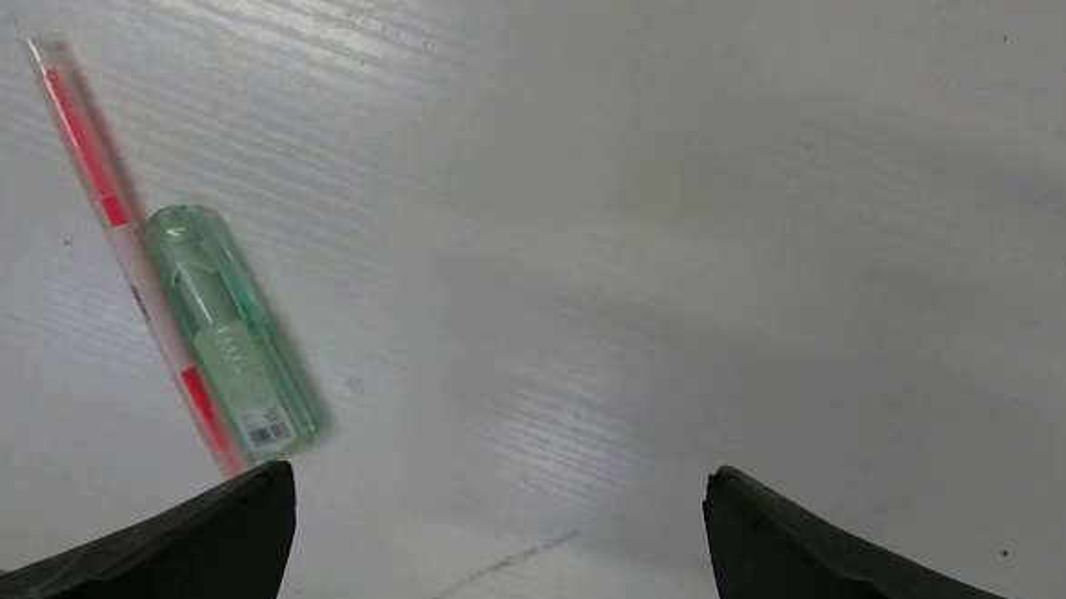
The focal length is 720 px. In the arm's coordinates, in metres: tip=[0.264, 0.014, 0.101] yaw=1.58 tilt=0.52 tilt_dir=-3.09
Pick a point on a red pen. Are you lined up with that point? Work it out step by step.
Red pen: at (50, 55)
Where the gripper would land: (516, 353)
Error right in the image: about -0.134 m
Error up in the image: about 0.089 m
Image right, in the arm's axes = (cos(yaw), sin(yaw)) = (cos(1.58), sin(1.58)) = (-0.009, 1.000)
Image up, in the arm's axes = (-sin(yaw), cos(yaw)) = (-1.000, -0.009)
Move = error right * image right + error up * image up = -0.134 * (-0.009, 1.000) + 0.089 * (-1.000, -0.009) = (-0.088, -0.135) m
Target = tip + move = (0.264, 0.014) + (-0.088, -0.135) = (0.176, -0.121) m
Length of the move = sqrt((-0.088)^2 + (-0.135)^2) = 0.161 m
Lined up (within 0.02 m)? 0.161 >= 0.02, so no
